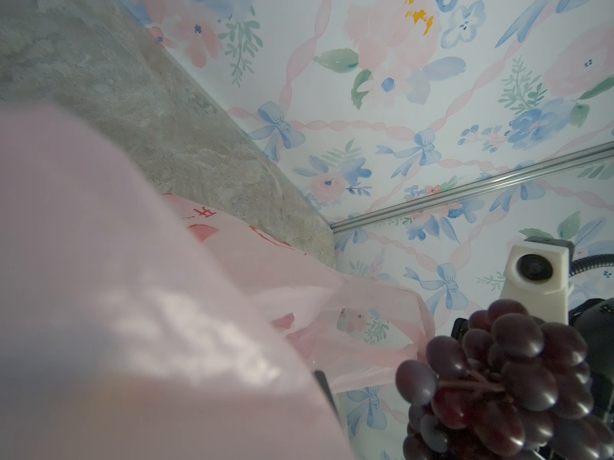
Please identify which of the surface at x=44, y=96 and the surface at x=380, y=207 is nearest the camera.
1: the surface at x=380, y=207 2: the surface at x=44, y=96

2

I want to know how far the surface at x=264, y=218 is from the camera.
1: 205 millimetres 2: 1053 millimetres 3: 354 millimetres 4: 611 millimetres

4

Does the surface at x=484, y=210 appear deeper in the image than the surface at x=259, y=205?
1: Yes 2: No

1

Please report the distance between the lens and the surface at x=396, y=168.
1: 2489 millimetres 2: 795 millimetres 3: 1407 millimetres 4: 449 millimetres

2

